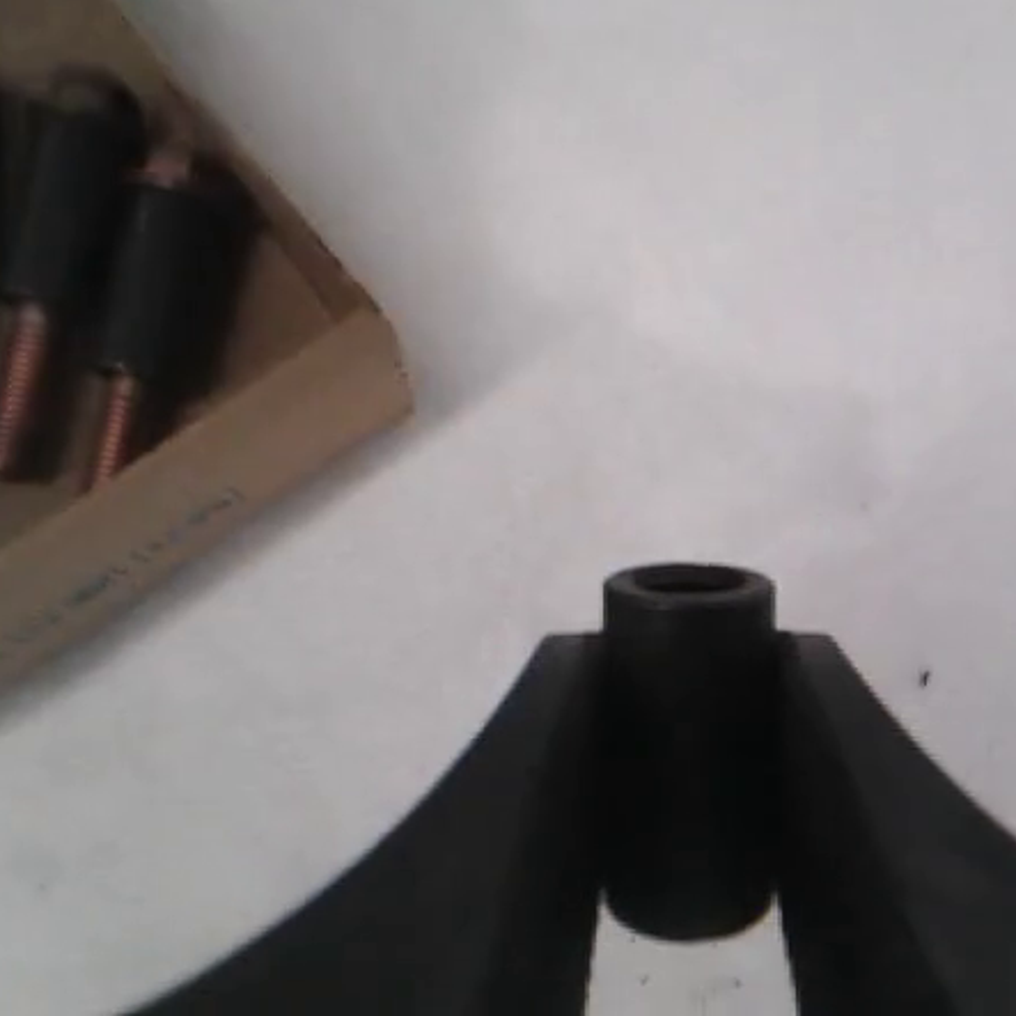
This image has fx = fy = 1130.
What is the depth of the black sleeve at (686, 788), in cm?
10.8
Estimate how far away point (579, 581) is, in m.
0.227
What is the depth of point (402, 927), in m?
0.067
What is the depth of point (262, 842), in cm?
20.7
